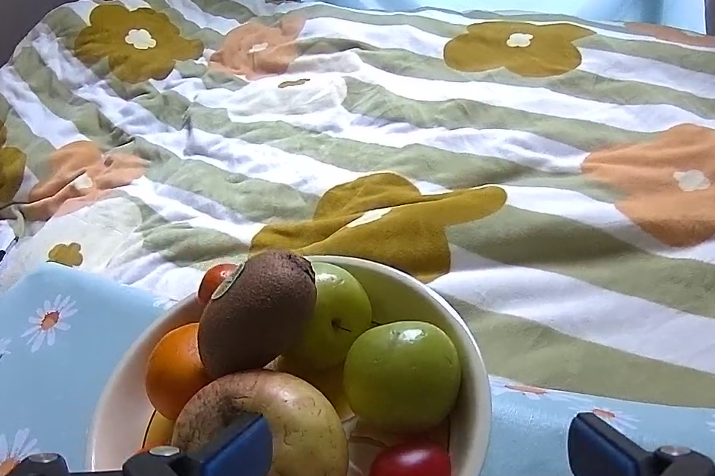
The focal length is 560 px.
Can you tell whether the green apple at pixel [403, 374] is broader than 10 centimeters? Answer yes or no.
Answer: no
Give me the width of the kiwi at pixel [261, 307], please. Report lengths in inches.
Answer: 1.6 inches
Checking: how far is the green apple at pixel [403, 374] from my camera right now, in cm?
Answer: 23.1 centimeters
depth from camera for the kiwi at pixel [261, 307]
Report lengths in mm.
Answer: 220 millimeters
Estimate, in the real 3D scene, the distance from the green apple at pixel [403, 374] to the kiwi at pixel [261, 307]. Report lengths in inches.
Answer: 2.5 inches
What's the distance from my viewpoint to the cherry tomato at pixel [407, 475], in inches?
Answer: 8.5 inches
